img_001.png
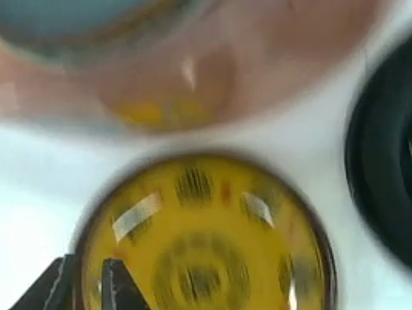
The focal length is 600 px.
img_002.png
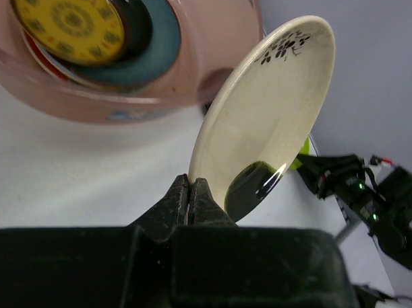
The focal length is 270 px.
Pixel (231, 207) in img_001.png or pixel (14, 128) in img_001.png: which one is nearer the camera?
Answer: Pixel (231, 207) in img_001.png.
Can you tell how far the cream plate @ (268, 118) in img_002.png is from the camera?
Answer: 19.6 cm.
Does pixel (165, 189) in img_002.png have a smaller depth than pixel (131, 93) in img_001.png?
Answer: No.
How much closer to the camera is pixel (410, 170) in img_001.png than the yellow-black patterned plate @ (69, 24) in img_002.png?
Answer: 4.9 cm.
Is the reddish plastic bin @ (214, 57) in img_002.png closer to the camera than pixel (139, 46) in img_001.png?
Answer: No.
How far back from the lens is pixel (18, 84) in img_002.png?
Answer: 34.9 cm.
